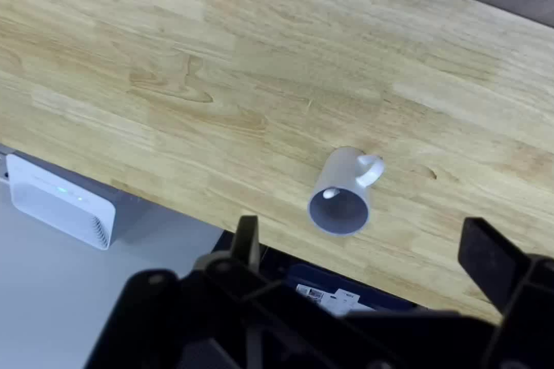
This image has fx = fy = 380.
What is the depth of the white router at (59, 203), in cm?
117.6
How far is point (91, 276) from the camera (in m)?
1.215
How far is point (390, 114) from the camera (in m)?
0.548
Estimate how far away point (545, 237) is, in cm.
60.1
